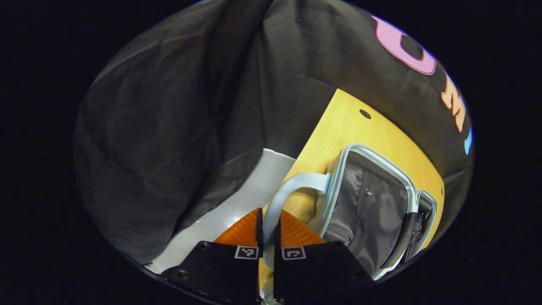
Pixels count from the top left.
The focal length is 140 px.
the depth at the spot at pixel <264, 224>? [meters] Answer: Approximately 0.110 meters.
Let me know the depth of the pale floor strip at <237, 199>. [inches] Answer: The camera is 31.2 inches from the pale floor strip at <237, 199>.
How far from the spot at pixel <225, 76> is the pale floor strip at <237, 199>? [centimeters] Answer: My estimate is 75.1 centimeters.
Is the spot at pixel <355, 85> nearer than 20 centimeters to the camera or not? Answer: no
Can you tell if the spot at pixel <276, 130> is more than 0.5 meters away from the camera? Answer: yes
